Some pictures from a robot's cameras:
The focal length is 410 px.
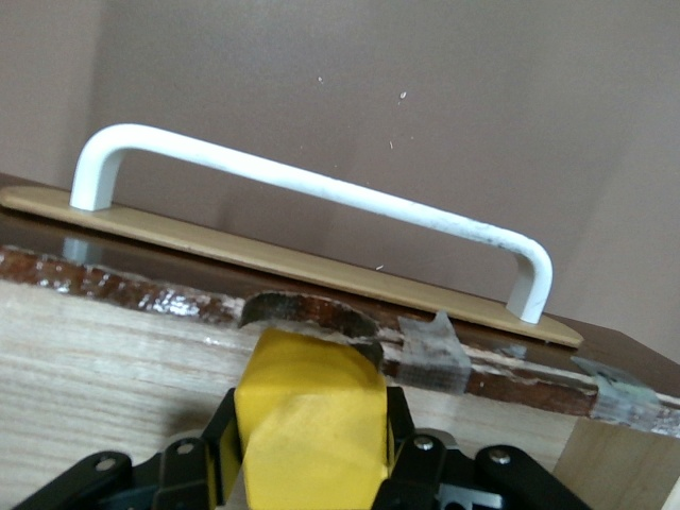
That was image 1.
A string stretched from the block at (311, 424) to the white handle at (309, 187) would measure 0.076 m.
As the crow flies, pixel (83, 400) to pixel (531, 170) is 0.299 m.
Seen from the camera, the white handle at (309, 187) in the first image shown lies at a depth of 0.131 m.
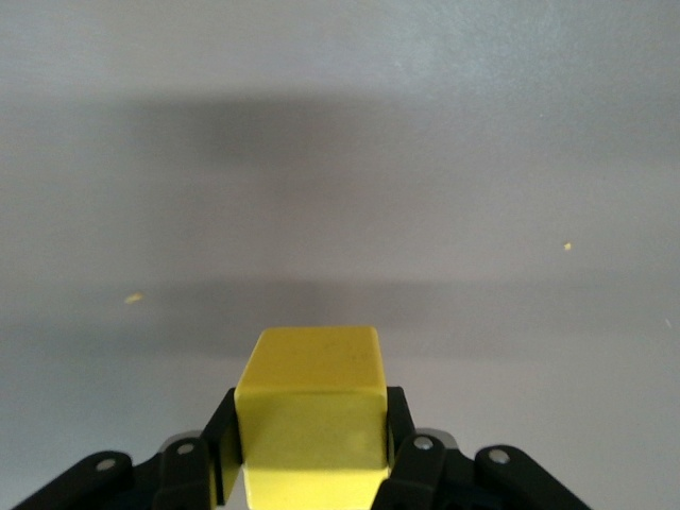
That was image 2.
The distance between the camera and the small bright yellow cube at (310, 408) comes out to 0.131 m.
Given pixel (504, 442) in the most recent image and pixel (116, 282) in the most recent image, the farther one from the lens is pixel (504, 442) in the most recent image.
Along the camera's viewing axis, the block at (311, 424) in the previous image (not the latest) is 0.131 m out.
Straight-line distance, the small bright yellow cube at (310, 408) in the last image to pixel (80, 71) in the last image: 0.193 m.
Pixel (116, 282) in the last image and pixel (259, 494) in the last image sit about 0.161 m from each other.
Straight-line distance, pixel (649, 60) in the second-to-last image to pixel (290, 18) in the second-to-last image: 0.241 m.
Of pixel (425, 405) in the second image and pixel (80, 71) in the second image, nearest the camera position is pixel (80, 71) in the second image.
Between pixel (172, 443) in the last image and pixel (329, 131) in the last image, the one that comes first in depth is pixel (172, 443) in the last image.
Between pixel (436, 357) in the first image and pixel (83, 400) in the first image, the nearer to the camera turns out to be pixel (436, 357) in the first image.
